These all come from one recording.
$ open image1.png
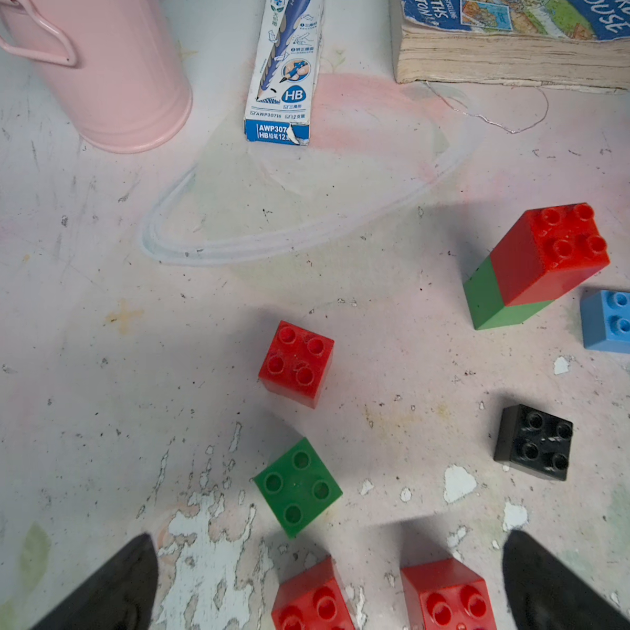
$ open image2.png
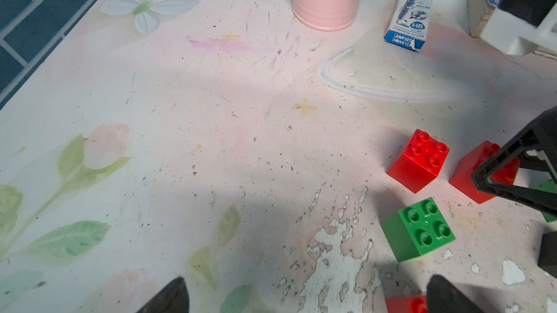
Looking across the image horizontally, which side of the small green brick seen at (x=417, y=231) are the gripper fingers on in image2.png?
left

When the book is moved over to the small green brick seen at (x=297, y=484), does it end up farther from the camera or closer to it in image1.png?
closer

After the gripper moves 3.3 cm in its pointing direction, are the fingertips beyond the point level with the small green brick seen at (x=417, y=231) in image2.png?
no

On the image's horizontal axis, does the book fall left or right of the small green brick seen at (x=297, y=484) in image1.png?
right

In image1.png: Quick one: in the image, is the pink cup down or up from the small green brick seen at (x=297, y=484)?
up

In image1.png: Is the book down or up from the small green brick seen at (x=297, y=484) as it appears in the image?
up

